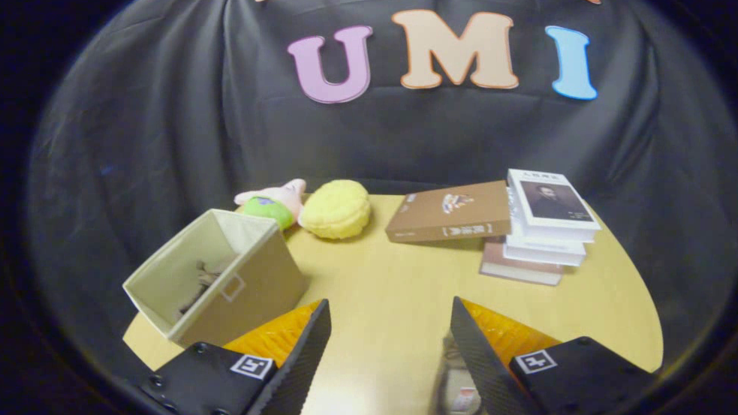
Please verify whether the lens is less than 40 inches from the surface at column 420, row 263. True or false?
True.
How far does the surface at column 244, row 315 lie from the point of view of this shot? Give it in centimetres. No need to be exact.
It's roughly 29 centimetres from the lens.
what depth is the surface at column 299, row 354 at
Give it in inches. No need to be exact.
3 inches from the camera.
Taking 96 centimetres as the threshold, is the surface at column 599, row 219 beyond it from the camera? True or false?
False.
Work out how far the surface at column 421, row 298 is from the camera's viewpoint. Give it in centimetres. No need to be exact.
About 39 centimetres.
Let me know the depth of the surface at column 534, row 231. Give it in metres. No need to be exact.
Somewhere near 0.35 metres.
